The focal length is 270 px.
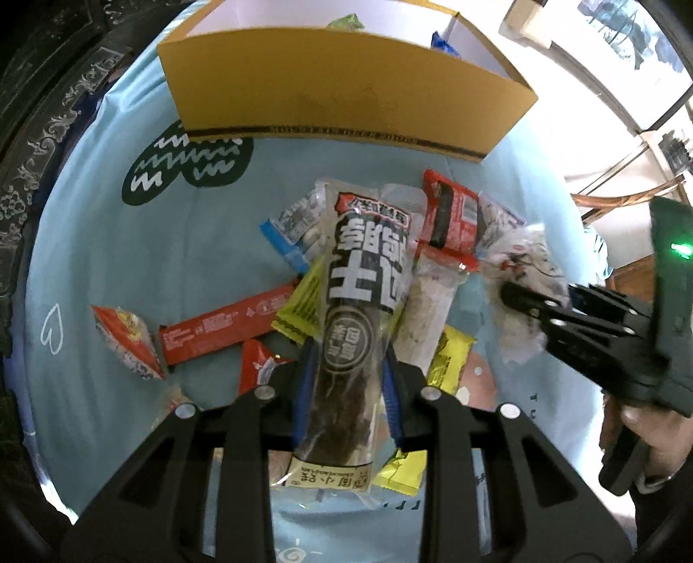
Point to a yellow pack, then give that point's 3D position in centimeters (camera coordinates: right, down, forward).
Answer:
[299,303], at (-2.9, 1.7, 16.2)

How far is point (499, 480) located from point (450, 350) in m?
0.14

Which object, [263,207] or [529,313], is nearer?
[529,313]

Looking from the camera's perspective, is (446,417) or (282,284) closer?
(446,417)

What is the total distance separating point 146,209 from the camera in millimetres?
191

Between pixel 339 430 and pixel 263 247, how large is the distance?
14.7cm

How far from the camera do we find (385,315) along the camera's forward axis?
106 mm

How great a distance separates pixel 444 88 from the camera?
6.73 inches

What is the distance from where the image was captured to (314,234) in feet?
0.64

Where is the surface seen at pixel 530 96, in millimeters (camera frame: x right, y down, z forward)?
(167, -162, 155)

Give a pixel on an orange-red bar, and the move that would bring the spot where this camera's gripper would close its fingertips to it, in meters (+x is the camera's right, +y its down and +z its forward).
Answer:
[225, 325], offset (-0.080, -0.002, 0.034)

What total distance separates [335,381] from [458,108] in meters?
0.24

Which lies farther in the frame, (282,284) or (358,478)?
(282,284)

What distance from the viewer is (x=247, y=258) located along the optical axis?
0.19m

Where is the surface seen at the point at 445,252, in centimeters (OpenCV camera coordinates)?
(8.1, -2.0, 20.7)

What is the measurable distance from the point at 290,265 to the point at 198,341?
3.43 inches

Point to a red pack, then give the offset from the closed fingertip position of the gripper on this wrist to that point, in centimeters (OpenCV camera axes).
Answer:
(451, 216), offset (8.8, -8.4, 7.6)

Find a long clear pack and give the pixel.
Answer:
(368,268)

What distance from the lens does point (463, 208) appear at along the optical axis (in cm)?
21.1

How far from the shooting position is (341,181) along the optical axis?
222 millimetres

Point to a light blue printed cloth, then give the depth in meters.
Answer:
(130, 260), 0.176 meters

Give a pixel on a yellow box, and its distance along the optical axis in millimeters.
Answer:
(347,104), 194 millimeters

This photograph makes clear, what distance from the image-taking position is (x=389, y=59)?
148 millimetres
